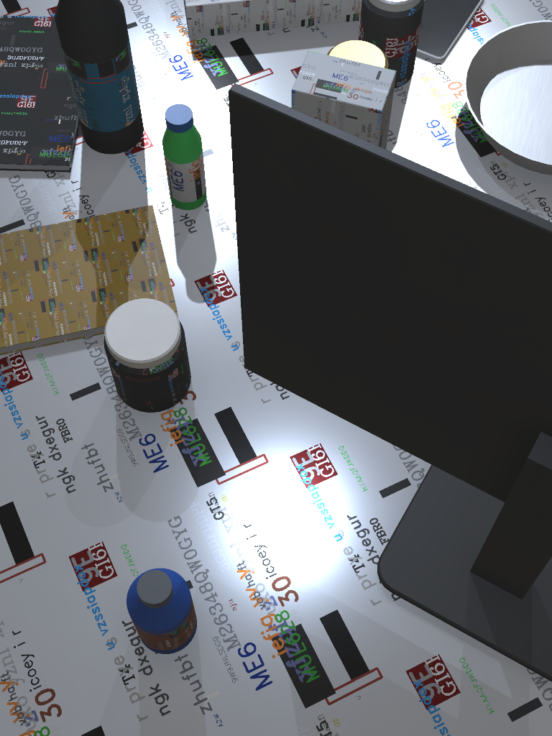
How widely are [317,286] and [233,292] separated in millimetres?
395

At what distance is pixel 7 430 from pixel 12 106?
0.443m

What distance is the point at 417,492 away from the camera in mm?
1056

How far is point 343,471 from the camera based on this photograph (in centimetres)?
107.9

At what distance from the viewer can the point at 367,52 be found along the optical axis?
1.215 m

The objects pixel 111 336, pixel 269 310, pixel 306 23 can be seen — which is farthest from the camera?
pixel 306 23

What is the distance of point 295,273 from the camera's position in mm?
801

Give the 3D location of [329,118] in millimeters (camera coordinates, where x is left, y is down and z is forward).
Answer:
(-59, -275, 1152)

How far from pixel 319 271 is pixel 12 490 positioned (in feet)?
1.516

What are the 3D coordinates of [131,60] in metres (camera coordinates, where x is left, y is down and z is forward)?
(0.165, -0.351, 1.194)

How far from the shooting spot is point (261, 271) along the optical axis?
2.708 ft

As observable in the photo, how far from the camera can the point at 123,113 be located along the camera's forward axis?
123.2 cm

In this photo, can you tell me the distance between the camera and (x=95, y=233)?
1207 millimetres

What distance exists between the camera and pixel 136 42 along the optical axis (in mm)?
1376

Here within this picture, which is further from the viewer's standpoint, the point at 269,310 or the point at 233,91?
the point at 269,310

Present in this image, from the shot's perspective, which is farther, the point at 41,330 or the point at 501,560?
the point at 41,330

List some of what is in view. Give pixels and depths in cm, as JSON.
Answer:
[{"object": "bottle", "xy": [184, 159], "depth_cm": 116.2}]

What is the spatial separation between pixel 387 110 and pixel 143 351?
399mm
